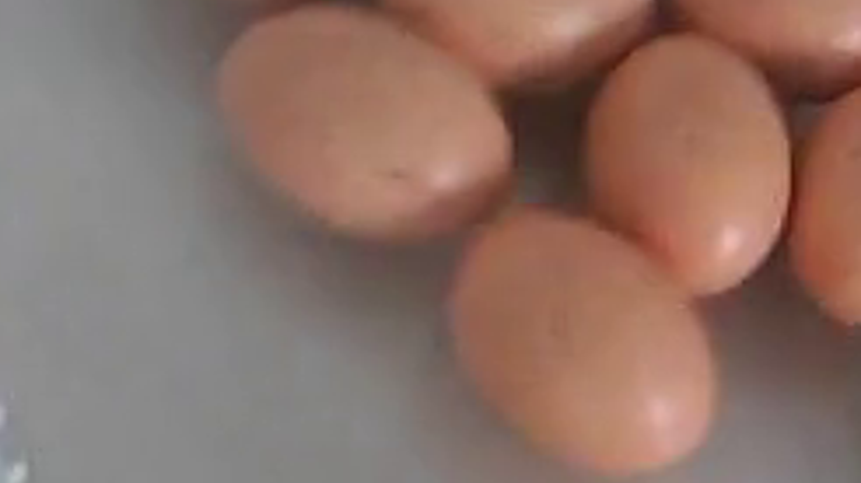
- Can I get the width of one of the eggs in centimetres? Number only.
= 5.6
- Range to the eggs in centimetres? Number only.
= 30.7
